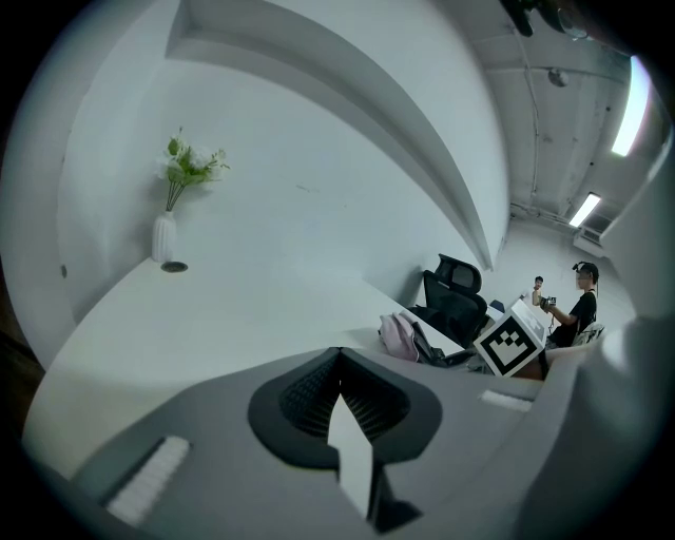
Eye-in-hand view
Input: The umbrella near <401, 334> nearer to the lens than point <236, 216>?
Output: yes
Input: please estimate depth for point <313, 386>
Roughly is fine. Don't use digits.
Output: seven centimetres
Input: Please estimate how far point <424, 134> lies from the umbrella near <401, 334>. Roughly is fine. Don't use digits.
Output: seventy-seven centimetres
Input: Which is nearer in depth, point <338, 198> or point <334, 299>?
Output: point <334, 299>
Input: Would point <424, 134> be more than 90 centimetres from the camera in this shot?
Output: no
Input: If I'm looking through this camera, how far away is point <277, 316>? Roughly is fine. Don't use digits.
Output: twenty-nine centimetres
